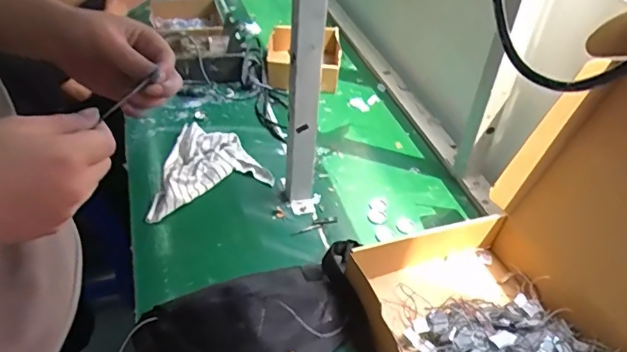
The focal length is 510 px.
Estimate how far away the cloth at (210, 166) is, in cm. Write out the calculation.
Edge pixels: (145, 218), (274, 178)
Actual span ~ 25.4 cm
Span in the image = sqrt((274 - 145)**2 + (218 - 178)**2) = 135 px
Distance = focal length * actual span / span in the image = 510 * 25.4 / 135 = 96.0 cm
